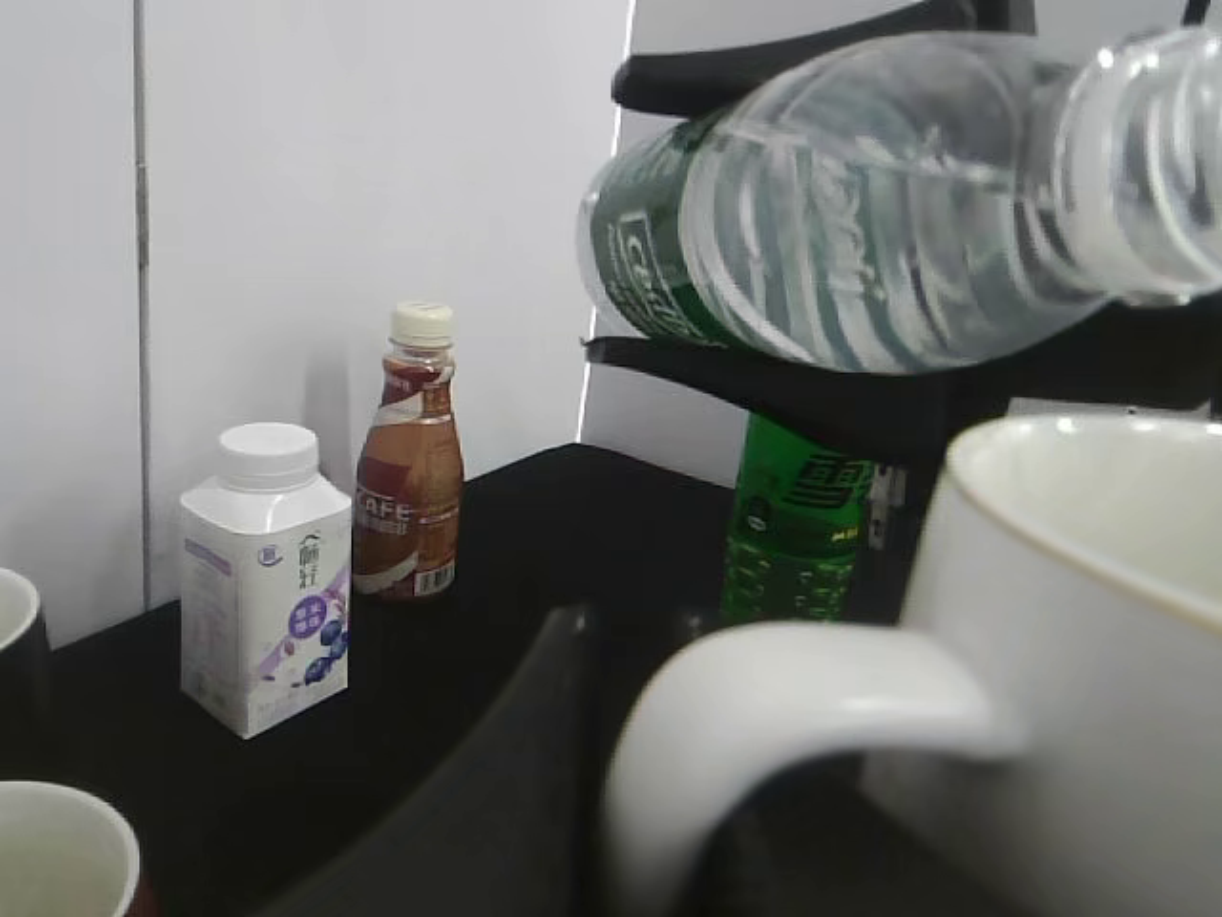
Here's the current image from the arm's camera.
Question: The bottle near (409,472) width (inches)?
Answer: 2.1

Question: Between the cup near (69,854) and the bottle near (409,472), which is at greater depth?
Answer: bottle

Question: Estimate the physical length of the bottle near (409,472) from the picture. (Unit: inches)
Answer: 6.4

